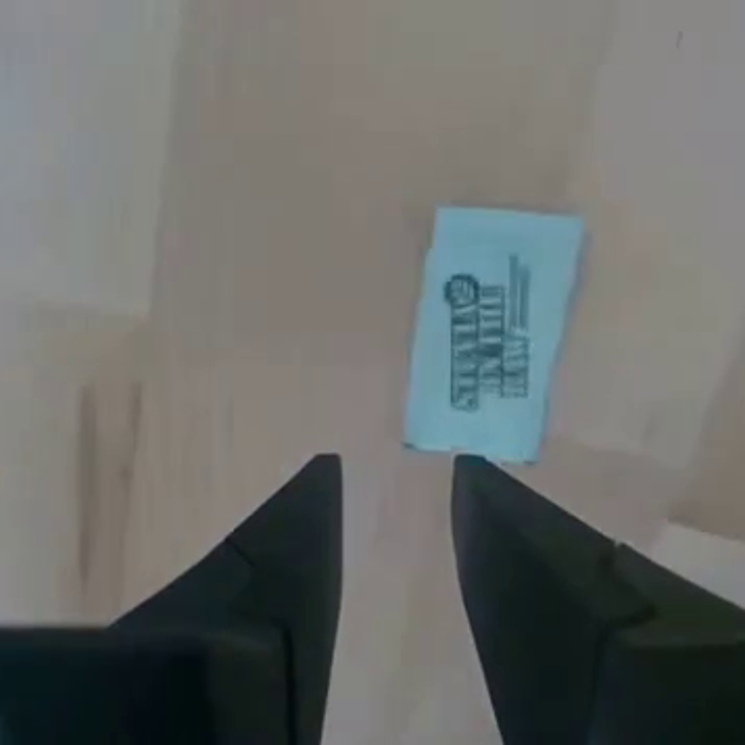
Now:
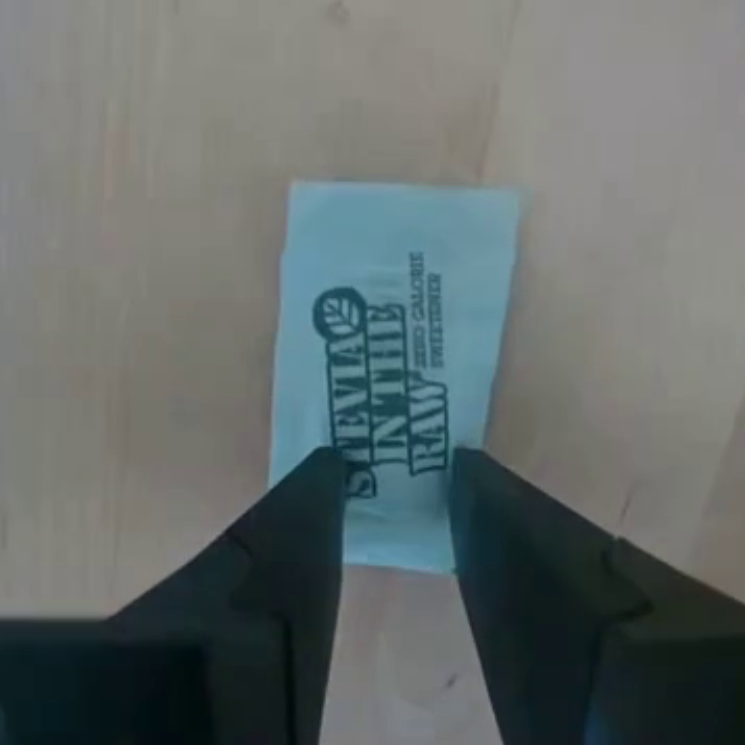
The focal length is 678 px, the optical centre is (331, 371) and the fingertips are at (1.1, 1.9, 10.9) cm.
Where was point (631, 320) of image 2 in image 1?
[650, 303]
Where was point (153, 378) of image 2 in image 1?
[339, 330]
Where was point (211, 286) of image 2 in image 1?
[380, 274]
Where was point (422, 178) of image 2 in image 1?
[520, 206]
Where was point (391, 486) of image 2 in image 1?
[488, 403]
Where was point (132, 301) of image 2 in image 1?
[330, 282]
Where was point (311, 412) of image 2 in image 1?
[439, 354]
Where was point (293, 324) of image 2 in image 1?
[430, 297]
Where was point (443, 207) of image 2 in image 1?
[531, 226]
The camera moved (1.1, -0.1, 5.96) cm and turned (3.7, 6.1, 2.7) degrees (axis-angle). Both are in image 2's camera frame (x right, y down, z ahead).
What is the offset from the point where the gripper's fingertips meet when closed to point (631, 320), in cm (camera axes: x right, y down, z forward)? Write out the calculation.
Match in image 1: (650, 303)
Lens distortion: small
Corrected for the turn = (650, 303) rotated by (-3.7, -6.1, -2.7) degrees = (562, 336)
Parallax in x = 562 - 631 = -69 px
Pixels from centre = 562 - 331 = 231 px
Depth = (focal length × move right - pixels from centre × move ahead) / parallax = (678 × 1.1 - 231 × 5.96) / (-69) = (745.8 - 1376.76) / (-69) = -630.96 / (-69) = 9.1 cm
Right of the camera = (x - centre x) × depth / focal length = (631 - 331) × 9.1 / 678 = 4.0 cm
Down from the camera = (y - centre y) × depth / focal length = (320 - 371) × 9.1 / 678 = -0.7 cm
From the fingertips = (right, down, depth) - fingertips = (4.0, -0.7, 9.1) - (1.1, 1.9, 10.9) = (2.9, -2.6, -1.8) cm
Is that point where the fingertips would close? no
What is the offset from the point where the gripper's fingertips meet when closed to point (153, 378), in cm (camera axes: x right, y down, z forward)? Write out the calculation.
Match in image 1: (339, 330)
Lens distortion: small
Corrected for the turn = (339, 330) rotated by (-3.7, -6.1, -2.7) degrees = (266, 375)
Parallax in x = 266 - 153 = 113 px
Pixels from centre = 266 - 331 = -65 px
Depth = (focal length × move right - pixels from centre × move ahead) / parallax = (678 × 1.1 - (-65) × 5.96) / 113 = (745.8 - (-387.4)) / 113 = 1133.2 / 113 = 10.0 cm
Right of the camera = (x - centre x) × depth / focal length = (153 - 331) × 10.0 / 678 = -2.6 cm
Down from the camera = (y - centre y) × depth / focal length = (378 - 371) × 10.0 / 678 = 0.1 cm
From the fingertips = (right, down, depth) - fingertips = (-2.6, 0.1, 10.0) - (1.1, 1.9, 10.9) = (-3.7, -1.8, -0.9) cm
Is that point where the fingertips would close? no
